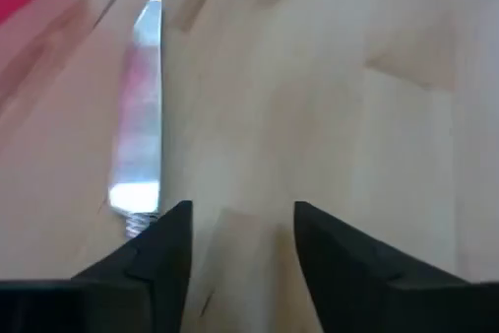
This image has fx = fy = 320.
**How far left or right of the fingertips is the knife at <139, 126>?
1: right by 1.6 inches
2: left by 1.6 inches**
2: left by 1.6 inches

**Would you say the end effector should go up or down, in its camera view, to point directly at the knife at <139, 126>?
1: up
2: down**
1: up

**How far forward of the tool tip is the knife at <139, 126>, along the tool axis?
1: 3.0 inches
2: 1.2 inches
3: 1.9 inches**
2: 1.2 inches

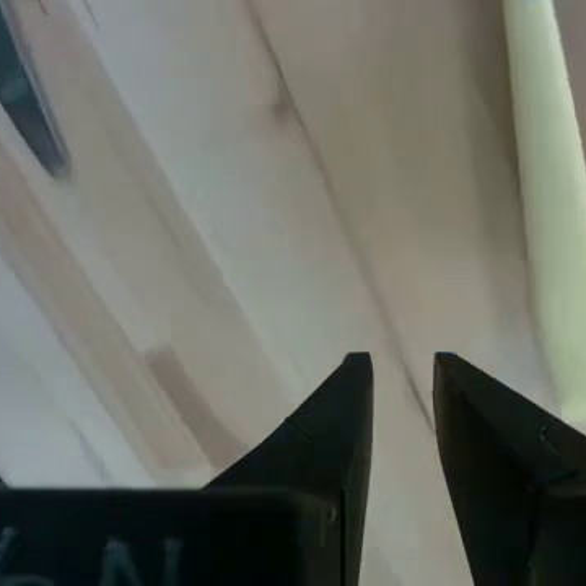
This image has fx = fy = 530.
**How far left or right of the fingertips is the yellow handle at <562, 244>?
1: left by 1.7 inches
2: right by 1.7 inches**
2: right by 1.7 inches

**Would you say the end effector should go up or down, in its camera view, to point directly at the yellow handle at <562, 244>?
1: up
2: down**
1: up

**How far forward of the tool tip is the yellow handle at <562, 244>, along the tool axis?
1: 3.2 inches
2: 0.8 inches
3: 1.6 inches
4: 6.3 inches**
3: 1.6 inches

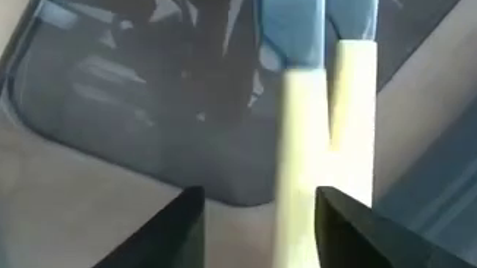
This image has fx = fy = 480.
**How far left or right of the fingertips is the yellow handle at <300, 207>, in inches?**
Right by 0.4 inches.

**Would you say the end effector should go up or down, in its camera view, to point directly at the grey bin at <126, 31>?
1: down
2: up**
2: up

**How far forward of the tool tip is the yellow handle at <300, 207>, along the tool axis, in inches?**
0.5 inches.

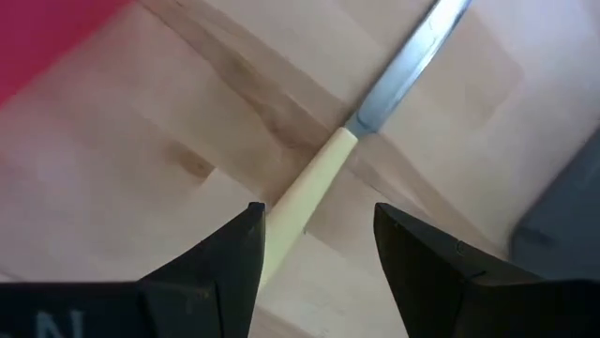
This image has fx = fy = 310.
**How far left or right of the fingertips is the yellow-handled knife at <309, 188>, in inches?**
Left by 0.2 inches.

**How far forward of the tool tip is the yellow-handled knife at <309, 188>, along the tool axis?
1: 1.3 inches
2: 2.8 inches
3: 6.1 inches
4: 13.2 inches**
1: 1.3 inches

